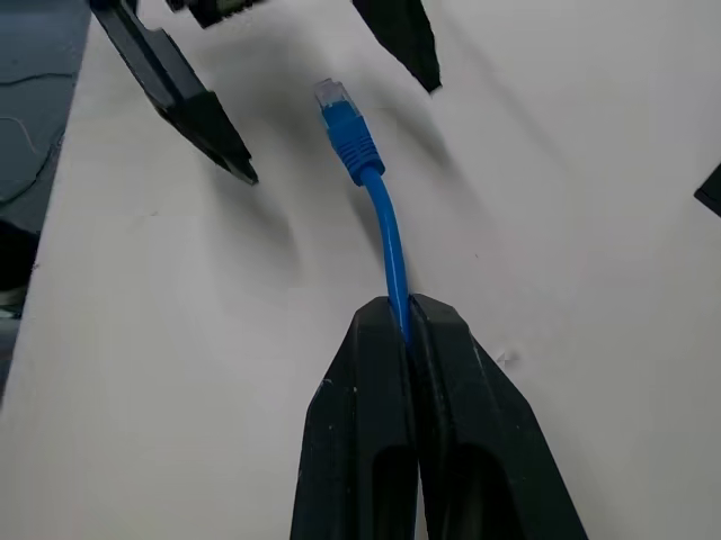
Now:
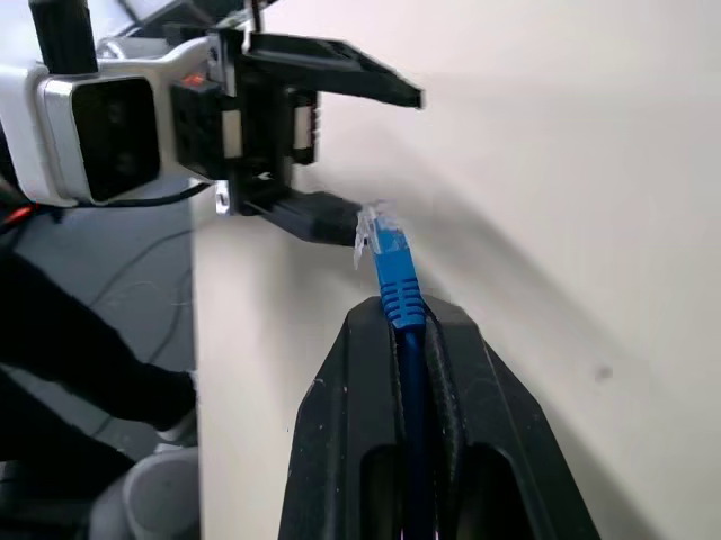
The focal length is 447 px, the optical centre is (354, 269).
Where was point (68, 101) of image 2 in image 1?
out of view
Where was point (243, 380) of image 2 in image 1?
[107, 262]
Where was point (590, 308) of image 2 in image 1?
[520, 294]
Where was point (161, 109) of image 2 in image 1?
out of view
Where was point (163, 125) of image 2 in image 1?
out of view
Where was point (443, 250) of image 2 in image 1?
hidden
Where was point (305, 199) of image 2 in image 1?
moved
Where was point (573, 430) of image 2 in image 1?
hidden
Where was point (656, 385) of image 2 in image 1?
[560, 387]
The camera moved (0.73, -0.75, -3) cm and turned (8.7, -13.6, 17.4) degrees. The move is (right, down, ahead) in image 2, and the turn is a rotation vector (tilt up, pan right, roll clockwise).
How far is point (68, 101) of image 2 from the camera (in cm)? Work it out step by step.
Match in image 1: out of view, so can't triangulate
Depth: about 13.8 cm
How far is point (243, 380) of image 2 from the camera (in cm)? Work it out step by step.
Match in image 1: (107, 262)
Lens distortion: small
Corrected for the turn = (107, 262) rotated by (-8.7, 13.6, -17.4) degrees = (245, 381)
Shift in x = 245 - 243 = 2 px, too small to triangulate
Depth: about 21.8 cm
